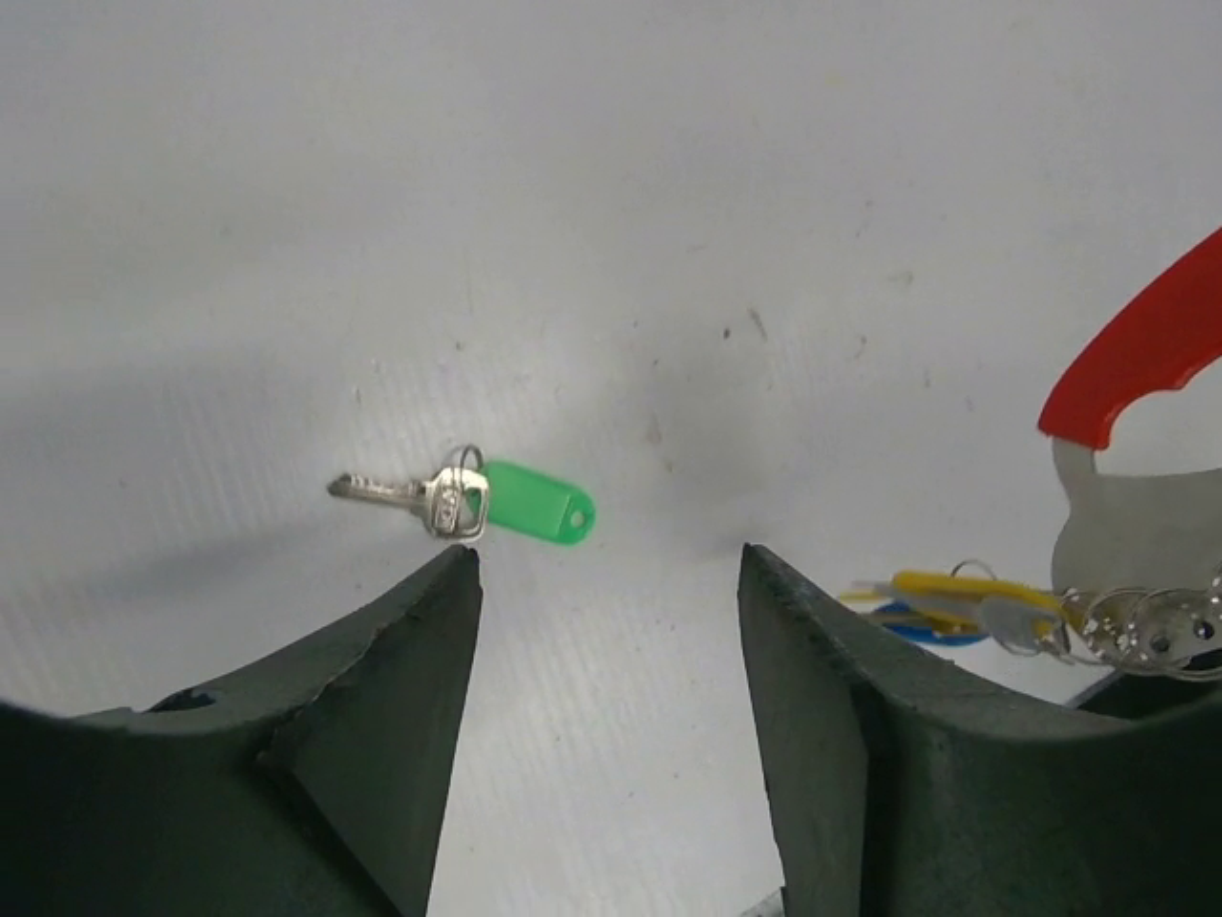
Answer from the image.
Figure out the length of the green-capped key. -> 41 mm
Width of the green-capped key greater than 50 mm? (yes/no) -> No
